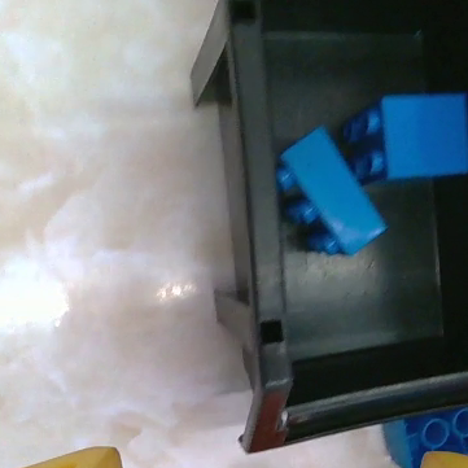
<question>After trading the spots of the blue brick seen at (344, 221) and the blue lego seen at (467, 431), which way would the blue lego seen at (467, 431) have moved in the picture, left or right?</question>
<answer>left</answer>
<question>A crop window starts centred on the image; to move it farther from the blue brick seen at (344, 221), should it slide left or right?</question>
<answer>left</answer>
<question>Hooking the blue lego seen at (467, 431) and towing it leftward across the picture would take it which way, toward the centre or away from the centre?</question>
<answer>toward the centre</answer>
